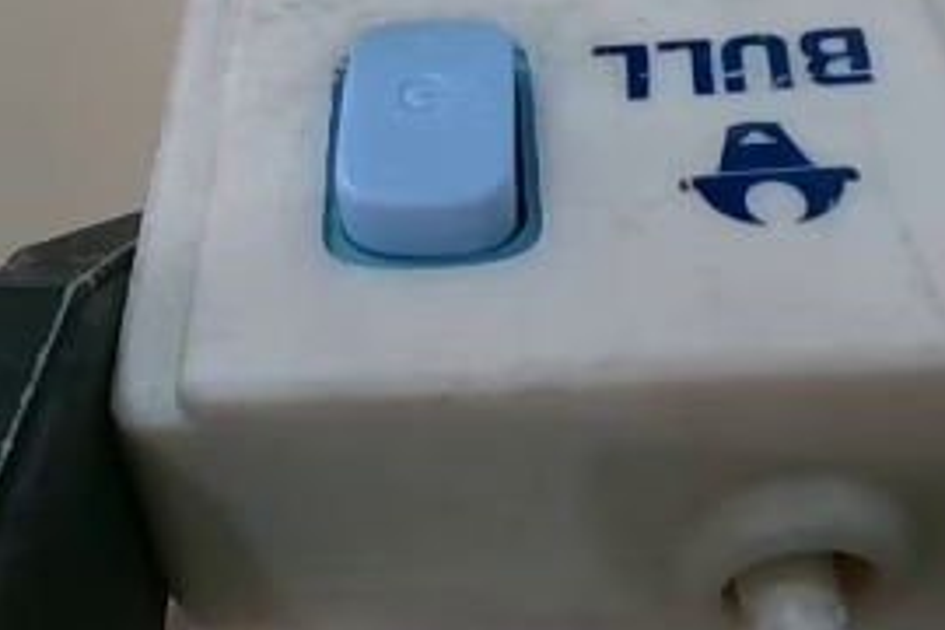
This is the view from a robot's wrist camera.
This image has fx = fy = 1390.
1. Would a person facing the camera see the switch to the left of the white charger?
no
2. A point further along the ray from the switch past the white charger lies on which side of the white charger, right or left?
right
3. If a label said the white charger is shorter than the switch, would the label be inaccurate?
yes
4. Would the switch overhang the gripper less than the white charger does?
yes
